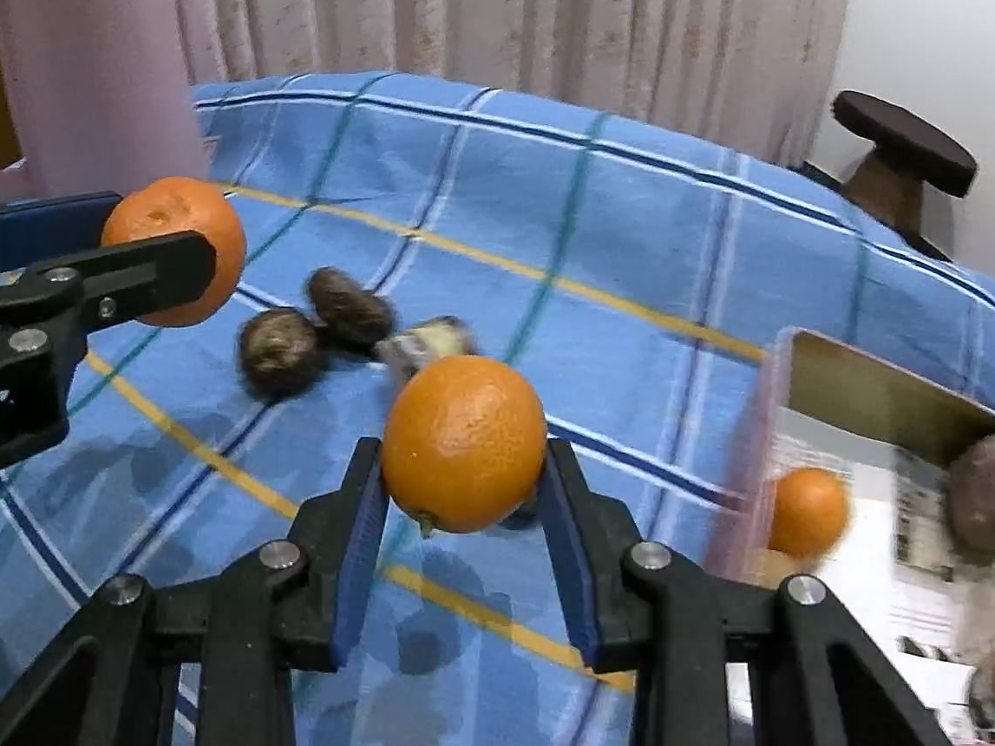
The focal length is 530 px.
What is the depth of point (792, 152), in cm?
187.5
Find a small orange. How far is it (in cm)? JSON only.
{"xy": [464, 428], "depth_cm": 10.1}
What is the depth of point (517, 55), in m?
1.072
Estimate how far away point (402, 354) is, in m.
0.188
